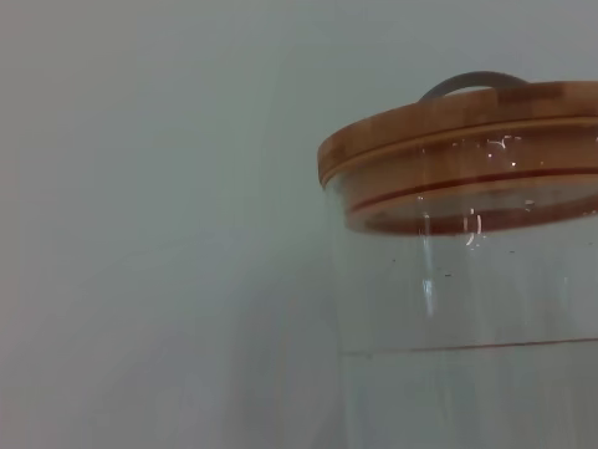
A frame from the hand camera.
> So how far away from us is the surface at (x=262, y=248) in this picture?
[A] 16.3 cm
[B] 26.4 cm
[C] 42.8 cm
C
> Along the viewing direction, how far away is the surface at (x=82, y=158)?
[A] 42.8 cm
[B] 27.0 cm
A
> Work out how far the wooden lid located at (x=495, y=133) is from the camera's viewpoint.
[A] 14.8 cm
[B] 26.9 cm
[C] 8.2 cm
B
> Camera-to-surface at (x=553, y=42) range?
[A] 101.7 cm
[B] 48.4 cm
[C] 448.5 cm
[D] 213.5 cm
B
